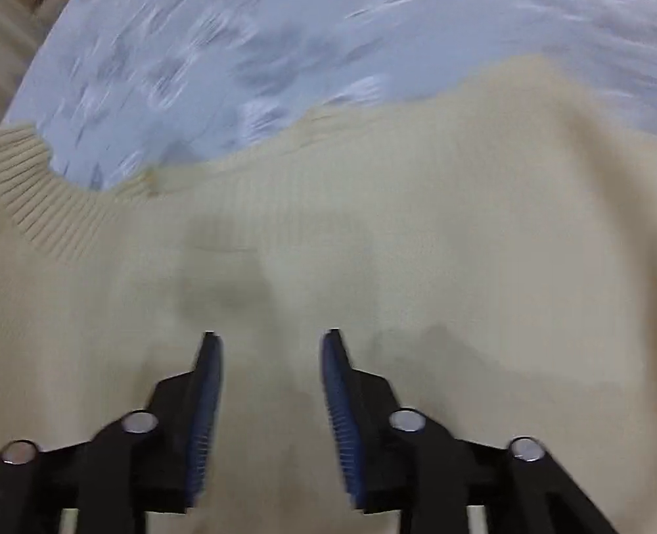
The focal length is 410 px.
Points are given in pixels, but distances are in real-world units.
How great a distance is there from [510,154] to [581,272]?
68 millimetres

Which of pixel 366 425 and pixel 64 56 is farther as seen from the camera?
pixel 64 56

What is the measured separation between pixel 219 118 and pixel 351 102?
0.115m

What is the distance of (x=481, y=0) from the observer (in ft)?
0.816

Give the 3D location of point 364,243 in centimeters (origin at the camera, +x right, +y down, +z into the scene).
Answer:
(1.7, -1.1, 19.4)

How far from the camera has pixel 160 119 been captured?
0.336m

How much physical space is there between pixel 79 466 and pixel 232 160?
0.722 feet

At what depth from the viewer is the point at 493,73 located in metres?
0.207

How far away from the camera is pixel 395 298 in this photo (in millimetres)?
178

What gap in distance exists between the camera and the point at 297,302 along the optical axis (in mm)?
191

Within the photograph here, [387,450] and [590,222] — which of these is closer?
[387,450]

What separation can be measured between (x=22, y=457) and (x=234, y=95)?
0.309m

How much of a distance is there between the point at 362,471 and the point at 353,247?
0.430 feet

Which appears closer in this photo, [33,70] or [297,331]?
[297,331]

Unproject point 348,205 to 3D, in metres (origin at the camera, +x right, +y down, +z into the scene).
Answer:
(0.010, -0.031, 0.205)

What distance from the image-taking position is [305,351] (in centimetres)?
18.0

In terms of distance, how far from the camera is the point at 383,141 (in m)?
0.217

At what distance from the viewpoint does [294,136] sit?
24.4 centimetres

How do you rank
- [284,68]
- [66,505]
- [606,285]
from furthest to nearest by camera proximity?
[284,68]
[606,285]
[66,505]

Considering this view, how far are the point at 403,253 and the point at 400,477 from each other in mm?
124

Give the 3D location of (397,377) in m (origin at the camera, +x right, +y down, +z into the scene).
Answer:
(0.029, 0.045, 0.163)

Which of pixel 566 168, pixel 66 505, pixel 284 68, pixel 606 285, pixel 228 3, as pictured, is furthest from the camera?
pixel 228 3

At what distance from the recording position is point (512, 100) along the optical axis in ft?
0.639
